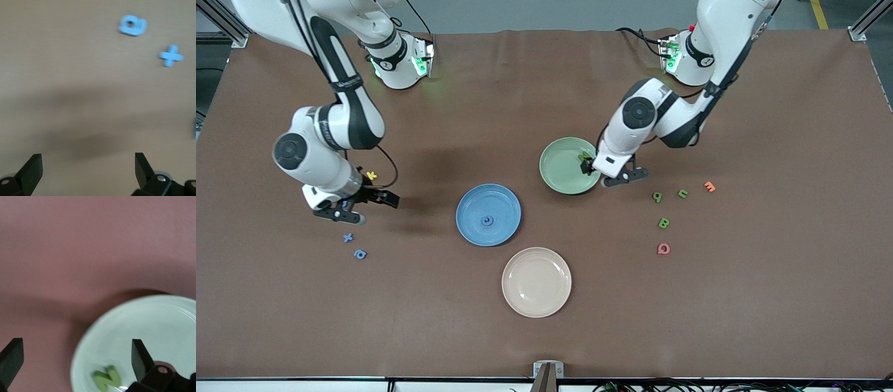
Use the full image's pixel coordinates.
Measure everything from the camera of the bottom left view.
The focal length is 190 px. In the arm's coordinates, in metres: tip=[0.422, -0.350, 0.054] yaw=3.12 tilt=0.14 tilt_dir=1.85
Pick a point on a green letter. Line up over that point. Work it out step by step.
Green letter: at (106, 378)
Where the gripper would land: (78, 318)
Error right in the picture ≈ 0.034 m
Error up in the picture ≈ -0.080 m
Picture right, in the arm's axes = (cos(yaw), sin(yaw)) = (cos(3.12), sin(3.12)) = (-1.000, 0.022)
Picture up, in the arm's axes = (-sin(yaw), cos(yaw)) = (-0.022, -1.000)
Move = error right · picture right + error up · picture up = 0.034 · (-1.000, 0.022) + (-0.080) · (-0.022, -1.000) = (-0.032, 0.081) m
Goal = tip + move = (0.422, -0.350) + (-0.032, 0.081) = (0.390, -0.269) m
Length of the move = √((-0.032)² + 0.081²) = 0.087 m
Already lined up (within 0.02 m)? 0.087 ≥ 0.02, so no
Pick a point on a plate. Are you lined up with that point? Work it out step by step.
Plate: at (173, 330)
Where the gripper would land: (78, 318)
Error right in the picture ≈ 0.117 m
Error up in the picture ≈ -0.017 m
Picture right, in the arm's axes = (cos(yaw), sin(yaw)) = (cos(3.12), sin(3.12)) = (-1.000, 0.022)
Picture up, in the arm's axes = (-sin(yaw), cos(yaw)) = (-0.022, -1.000)
Move = error right · picture right + error up · picture up = 0.117 · (-1.000, 0.022) + (-0.017) · (-0.022, -1.000) = (-0.117, 0.020) m
Goal = tip + move = (0.422, -0.350) + (-0.117, 0.020) = (0.305, -0.330) m
Length of the move = √((-0.117)² + 0.020²) = 0.119 m
Lined up (within 0.02 m)? 0.119 ≥ 0.02, so no
